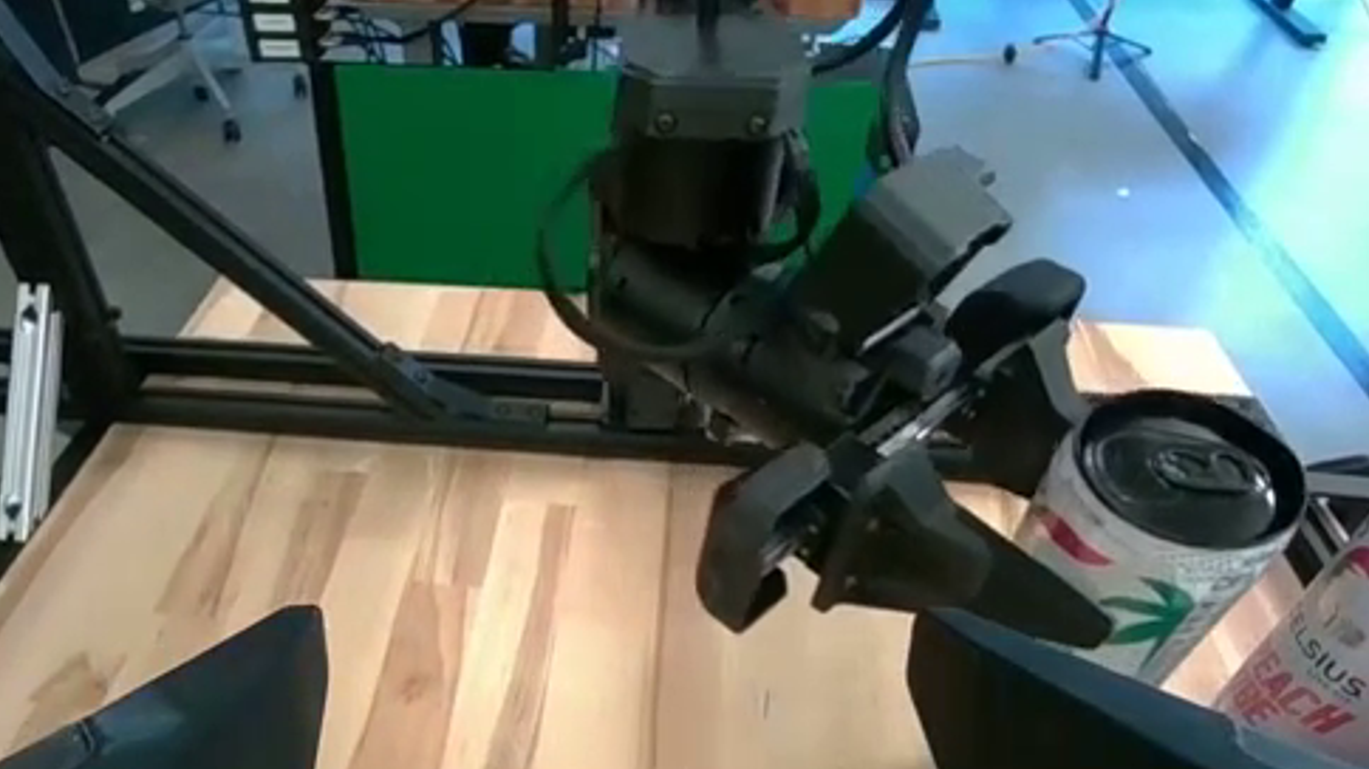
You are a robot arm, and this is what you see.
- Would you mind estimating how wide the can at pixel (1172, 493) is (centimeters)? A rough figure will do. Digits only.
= 6
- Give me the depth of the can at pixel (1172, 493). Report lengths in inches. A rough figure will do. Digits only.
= 9
